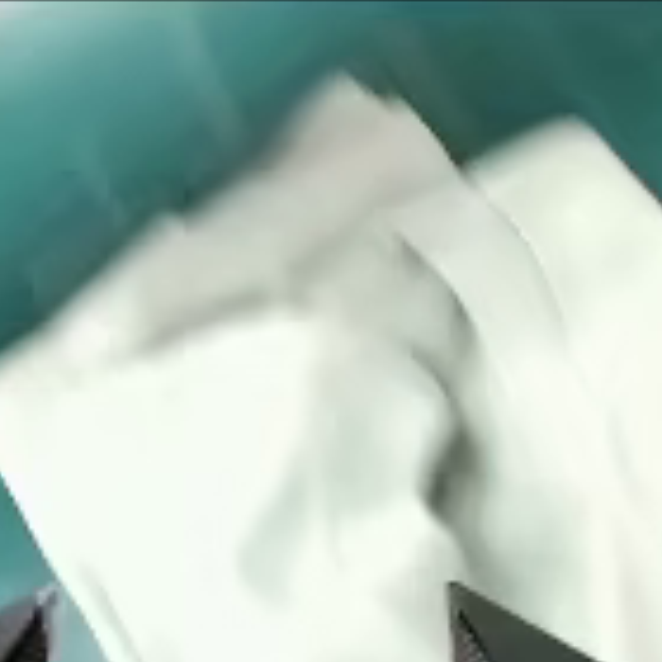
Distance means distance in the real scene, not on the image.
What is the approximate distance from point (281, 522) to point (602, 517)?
0.296 ft

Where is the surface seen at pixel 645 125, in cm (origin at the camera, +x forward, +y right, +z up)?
(34.6, 9.2, 6.0)

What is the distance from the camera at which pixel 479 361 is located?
13.04 inches

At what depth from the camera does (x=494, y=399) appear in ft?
1.076

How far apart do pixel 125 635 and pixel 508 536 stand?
12.1 cm

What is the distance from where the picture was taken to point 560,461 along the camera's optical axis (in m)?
0.321

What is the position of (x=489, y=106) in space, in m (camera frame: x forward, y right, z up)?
(0.364, 0.049, 0.070)

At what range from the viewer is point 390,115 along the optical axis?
14.57 inches

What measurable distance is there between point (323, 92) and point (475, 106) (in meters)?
0.054

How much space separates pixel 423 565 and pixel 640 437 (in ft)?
0.233

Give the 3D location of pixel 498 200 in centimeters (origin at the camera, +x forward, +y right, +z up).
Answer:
(35.1, 5.1, 3.9)

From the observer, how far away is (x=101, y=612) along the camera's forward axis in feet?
1.094

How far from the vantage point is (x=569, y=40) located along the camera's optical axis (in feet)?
1.186

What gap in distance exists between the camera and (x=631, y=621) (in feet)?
0.995

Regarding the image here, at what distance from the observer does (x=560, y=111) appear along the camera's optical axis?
1.170 ft

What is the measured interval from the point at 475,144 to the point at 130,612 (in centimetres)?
18.5

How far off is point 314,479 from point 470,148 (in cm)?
12.2

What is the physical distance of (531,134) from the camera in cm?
35.8
